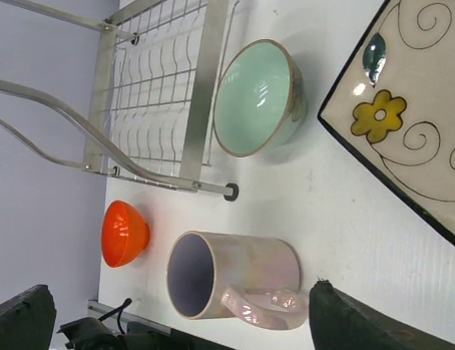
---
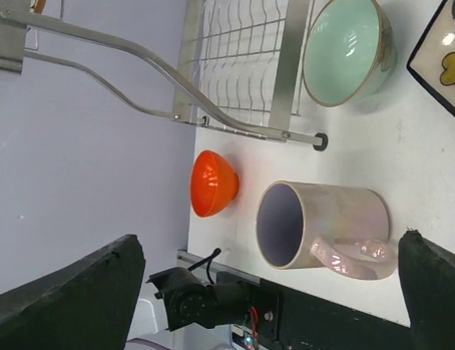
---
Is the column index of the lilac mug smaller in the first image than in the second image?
Yes.
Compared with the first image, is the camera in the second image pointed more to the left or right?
Left.
